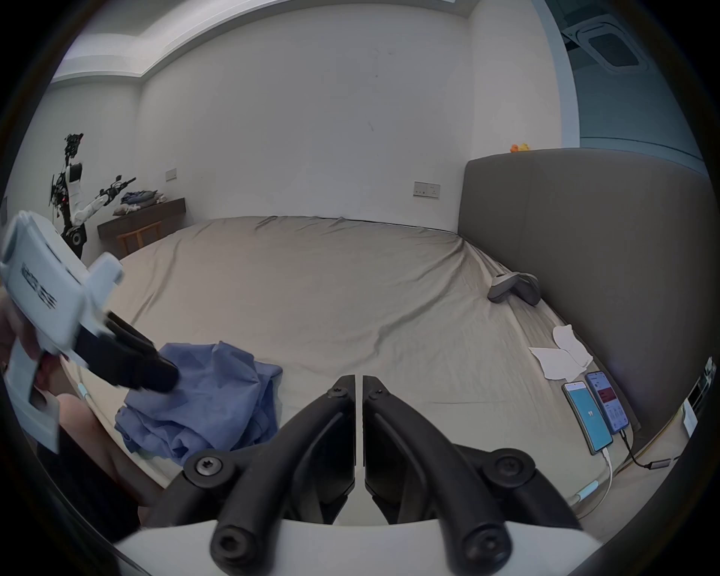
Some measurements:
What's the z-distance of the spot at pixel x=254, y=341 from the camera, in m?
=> 0.349 metres or so.
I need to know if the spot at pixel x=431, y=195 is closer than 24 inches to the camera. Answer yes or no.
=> No.
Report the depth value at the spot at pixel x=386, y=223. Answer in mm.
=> Maybe 1331 millimetres.
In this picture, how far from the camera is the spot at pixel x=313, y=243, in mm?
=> Around 869 millimetres.
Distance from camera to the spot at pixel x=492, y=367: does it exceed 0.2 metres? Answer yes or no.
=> Yes.
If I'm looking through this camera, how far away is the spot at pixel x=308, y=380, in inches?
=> It's about 11.4 inches away.
